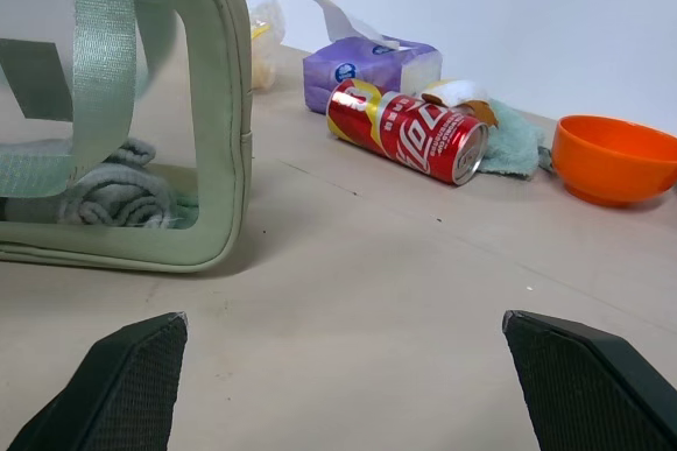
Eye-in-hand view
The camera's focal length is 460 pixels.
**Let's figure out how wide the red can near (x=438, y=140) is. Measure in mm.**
That'd be about 52mm.

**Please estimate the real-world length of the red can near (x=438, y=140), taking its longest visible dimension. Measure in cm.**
I'd guess 14.3cm.

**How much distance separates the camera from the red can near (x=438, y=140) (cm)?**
36.2cm, roughly.

